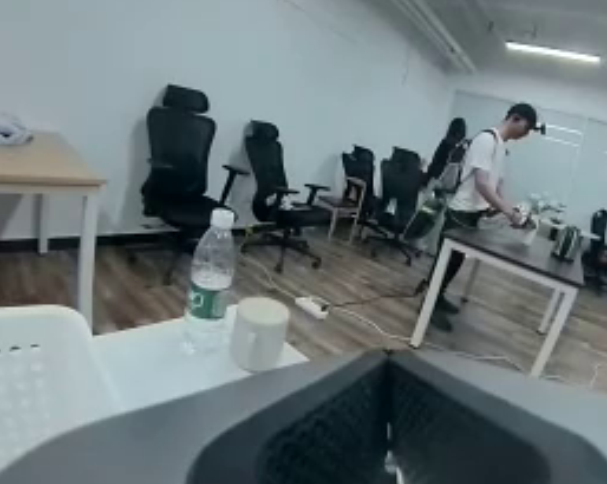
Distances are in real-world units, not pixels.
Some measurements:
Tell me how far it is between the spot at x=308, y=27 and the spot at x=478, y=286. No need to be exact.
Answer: 3.0 m.
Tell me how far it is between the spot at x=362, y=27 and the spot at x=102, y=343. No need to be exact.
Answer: 3.9 m.
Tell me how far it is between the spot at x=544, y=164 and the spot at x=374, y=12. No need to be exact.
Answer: 3.2 m.
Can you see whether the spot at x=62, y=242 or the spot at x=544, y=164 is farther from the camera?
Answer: The spot at x=544, y=164.
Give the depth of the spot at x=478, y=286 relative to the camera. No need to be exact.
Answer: 3.2 m.
